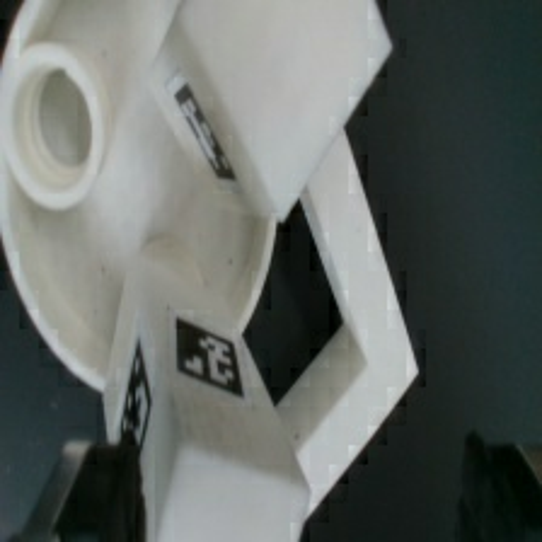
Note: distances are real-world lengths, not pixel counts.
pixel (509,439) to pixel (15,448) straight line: 28.0 cm
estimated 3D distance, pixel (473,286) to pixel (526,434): 8.0 cm
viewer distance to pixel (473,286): 22.0 cm
